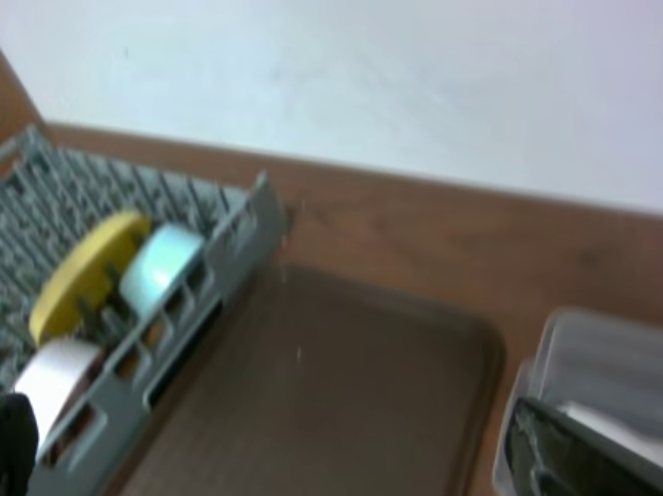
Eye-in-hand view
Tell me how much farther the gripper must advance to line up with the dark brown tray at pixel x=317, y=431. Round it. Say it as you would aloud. twenty-eight centimetres
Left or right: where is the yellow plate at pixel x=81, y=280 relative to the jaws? left
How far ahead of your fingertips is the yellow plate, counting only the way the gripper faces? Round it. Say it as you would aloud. thirty-five centimetres
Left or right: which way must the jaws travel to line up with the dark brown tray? right
